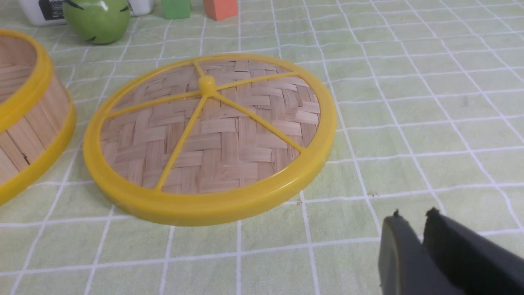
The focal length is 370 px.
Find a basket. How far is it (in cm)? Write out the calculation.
Position in the image: (208, 141)
Opposite edges: (87, 166), (335, 113)
Apparent size = sqrt((335 - 87)^2 + (166 - 113)^2) = 254 px
Actual size ≈ 21.1 cm
Depth = focal length * actual size / apparent size = 370 * 21.1 / 254 = 30.7 cm
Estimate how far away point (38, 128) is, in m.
0.311
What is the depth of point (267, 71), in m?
0.375
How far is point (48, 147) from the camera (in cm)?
32.3
